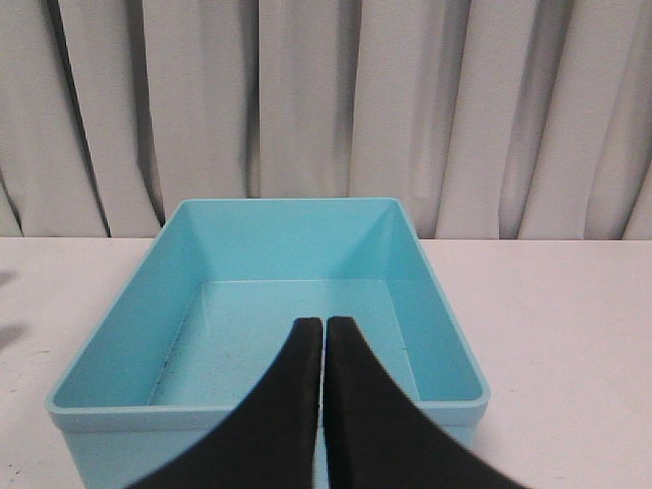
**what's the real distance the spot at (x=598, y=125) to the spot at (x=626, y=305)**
20.8 centimeters

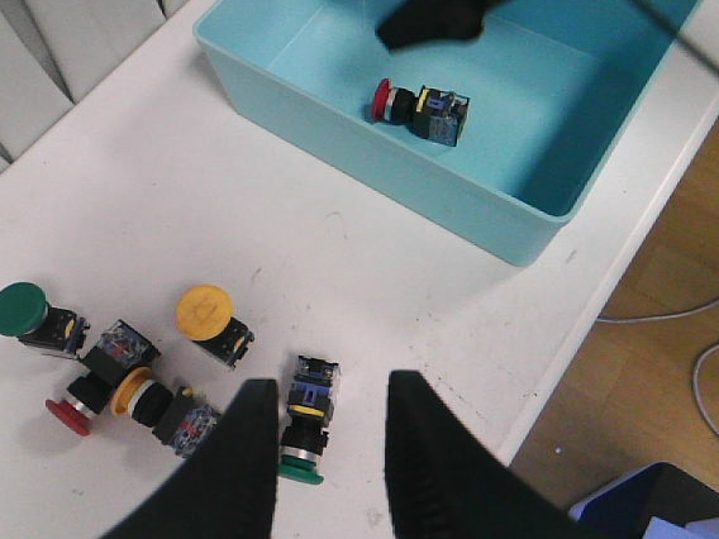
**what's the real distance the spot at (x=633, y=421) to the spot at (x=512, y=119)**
96.1 centimeters

